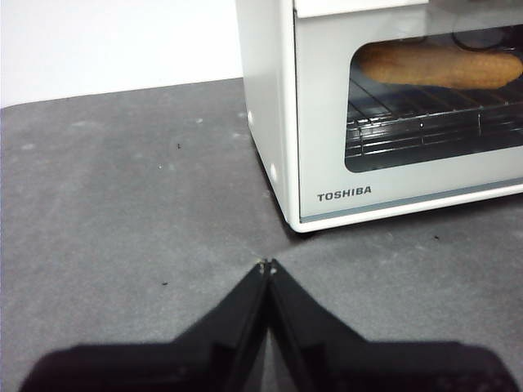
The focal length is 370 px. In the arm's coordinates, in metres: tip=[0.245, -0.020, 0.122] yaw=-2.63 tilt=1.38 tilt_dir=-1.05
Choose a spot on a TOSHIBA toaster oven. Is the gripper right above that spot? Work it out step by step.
TOSHIBA toaster oven: at (327, 147)
Spot straight below the gripper: below the picture
Gap right in the picture: about 0.038 m
Gap up in the picture: about 0.135 m
Picture right, in the arm's axes = (cos(yaw), sin(yaw)) = (cos(-2.63), sin(-2.63)) = (-0.872, -0.490)
Picture up, in the arm's axes = (-sin(yaw), cos(yaw)) = (0.490, -0.872)
Move = gap right * picture right + gap up * picture up = 0.038 * (-0.872, -0.490) + 0.135 * (0.490, -0.872) = (0.033, -0.136) m
Goal = tip + move = (0.245, -0.020) + (0.033, -0.136) = (0.278, -0.156) m
Distance to move = sqrt(0.033^2 + (-0.136)^2) = 0.140 m
Lined up (within 0.02 m)? 0.140 >= 0.02, so no
